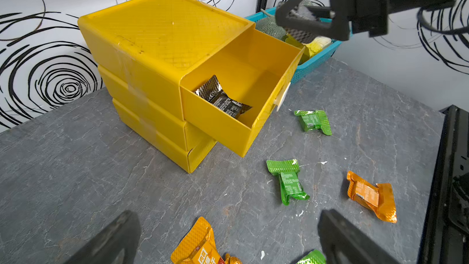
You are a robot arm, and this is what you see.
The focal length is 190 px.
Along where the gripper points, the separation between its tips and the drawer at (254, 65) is 303 millimeters.
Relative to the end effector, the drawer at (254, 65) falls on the right.
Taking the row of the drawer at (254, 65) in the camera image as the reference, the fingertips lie below it.
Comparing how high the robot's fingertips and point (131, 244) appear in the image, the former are higher.
